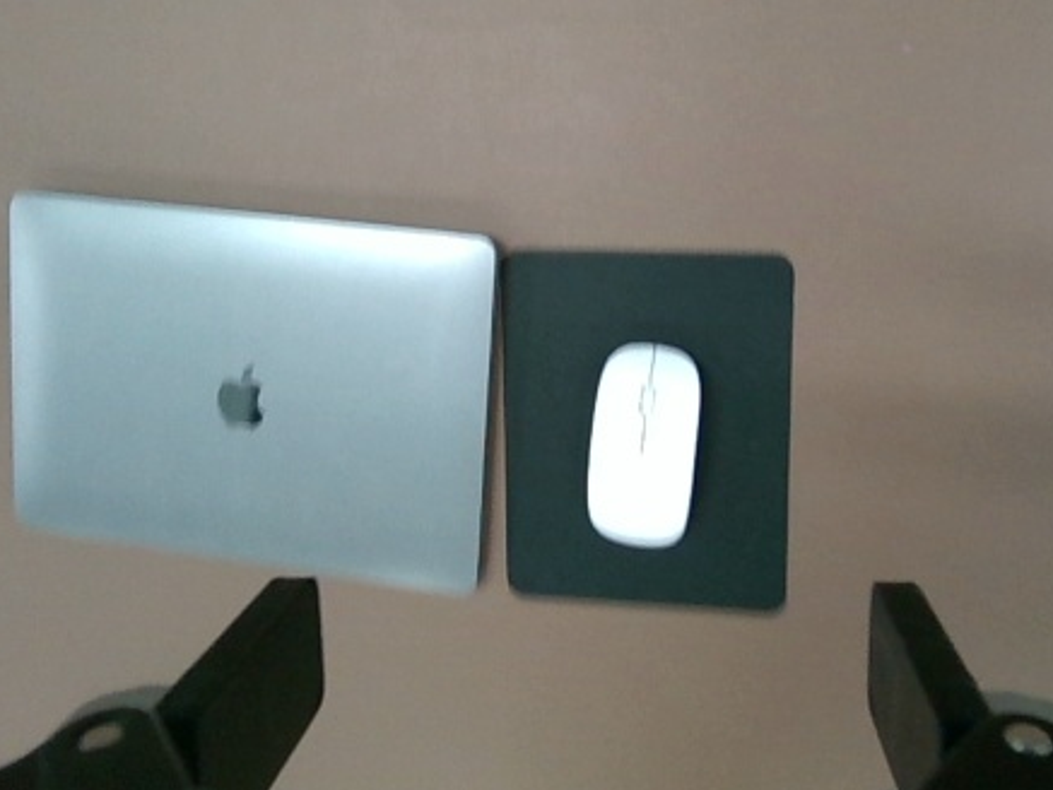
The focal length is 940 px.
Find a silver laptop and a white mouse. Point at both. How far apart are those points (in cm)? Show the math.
Silver laptop: at (246, 386), depth ≈ 55.3 cm
White mouse: at (649, 386), depth ≈ 51.1 cm
Difference across the image ≈ 23.9 cm
Depth difference = 55.3 − 51.1 = 4.2 cm
Total distance = √(difference across the image² + depth difference²) = √(23.9² + 4.2²) = 24.3 cm
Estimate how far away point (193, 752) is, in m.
0.111
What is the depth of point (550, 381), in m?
0.537
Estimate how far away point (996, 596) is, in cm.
51.8
